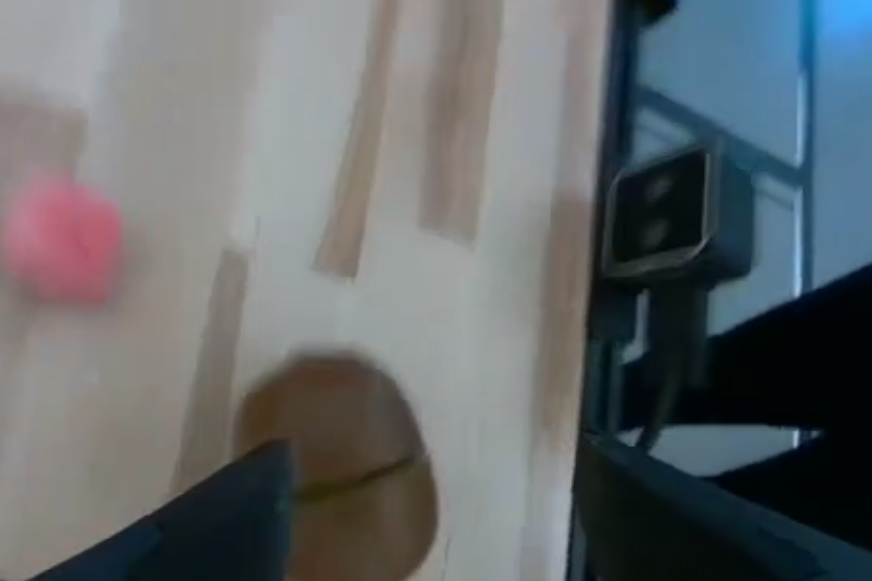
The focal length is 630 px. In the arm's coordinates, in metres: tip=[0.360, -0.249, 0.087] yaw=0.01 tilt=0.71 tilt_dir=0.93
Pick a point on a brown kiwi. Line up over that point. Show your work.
Brown kiwi: pixel (330, 404)
Spot straight below the gripper: (328, 465)
Offset right in the picture ≈ 0.002 m
Offset up in the picture ≈ 0.015 m
Picture right, in the arm's axes = (cos(yaw), sin(yaw)) = (cos(0.01), sin(0.01)) = (1.000, 0.010)
Picture up, in the arm's axes = (-sin(yaw), cos(yaw)) = (-0.010, 1.000)
Move = offset right × picture right + offset up × picture up = 0.002 × (1.000, 0.010) + 0.015 × (-0.010, 1.000) = (0.002, 0.015) m
Goal = tip + move = (0.360, -0.249) + (0.002, 0.015) = (0.362, -0.234) m
Distance to move = √(0.002² + 0.015²) = 0.015 m
Lined up before the move (within 0.02 m)? 0.015 < 0.02, so yes
